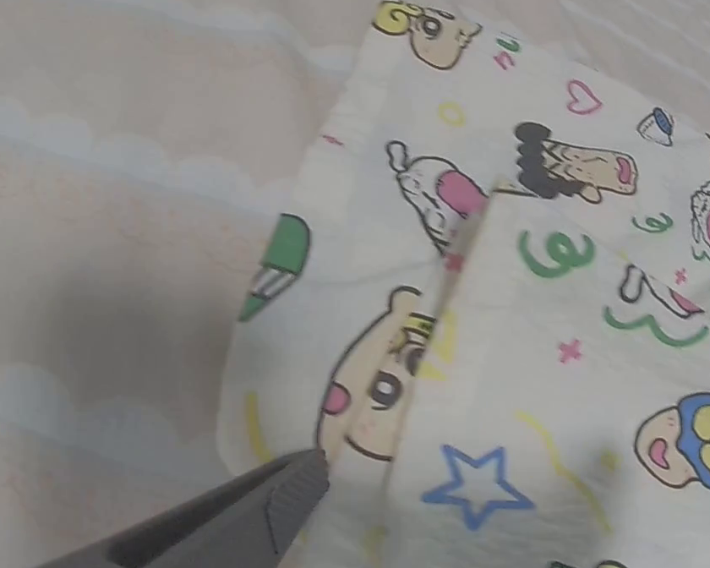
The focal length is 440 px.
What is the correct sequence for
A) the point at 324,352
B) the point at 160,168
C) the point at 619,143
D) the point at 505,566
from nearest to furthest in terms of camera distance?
1. the point at 505,566
2. the point at 324,352
3. the point at 160,168
4. the point at 619,143

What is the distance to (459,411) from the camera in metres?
0.106

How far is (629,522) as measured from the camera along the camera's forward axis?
0.305 ft

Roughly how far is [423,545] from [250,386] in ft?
0.179

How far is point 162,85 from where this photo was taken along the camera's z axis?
0.157 m

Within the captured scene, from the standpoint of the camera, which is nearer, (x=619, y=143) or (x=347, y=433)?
(x=347, y=433)

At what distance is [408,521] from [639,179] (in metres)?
0.175

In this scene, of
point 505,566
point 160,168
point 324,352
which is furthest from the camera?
point 160,168

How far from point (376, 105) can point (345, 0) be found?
0.245ft

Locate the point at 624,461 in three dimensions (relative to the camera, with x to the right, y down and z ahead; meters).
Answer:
(0.072, 0.054, 0.105)

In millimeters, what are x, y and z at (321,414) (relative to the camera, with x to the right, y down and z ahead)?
(-8, 29, 103)

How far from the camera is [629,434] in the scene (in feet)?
0.360

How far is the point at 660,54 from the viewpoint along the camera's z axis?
25.3 centimetres

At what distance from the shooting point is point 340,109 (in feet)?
0.528

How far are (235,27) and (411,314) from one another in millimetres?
142

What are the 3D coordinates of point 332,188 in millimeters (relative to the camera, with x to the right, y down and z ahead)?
(-8, -30, 144)

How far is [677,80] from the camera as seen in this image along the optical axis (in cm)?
24.1

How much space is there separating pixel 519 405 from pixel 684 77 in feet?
1.017

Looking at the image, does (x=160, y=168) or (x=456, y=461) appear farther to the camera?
(x=160, y=168)

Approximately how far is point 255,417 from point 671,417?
124mm

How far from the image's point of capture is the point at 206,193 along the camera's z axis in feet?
0.466

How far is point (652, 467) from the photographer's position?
10.5cm

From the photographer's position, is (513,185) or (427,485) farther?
(513,185)
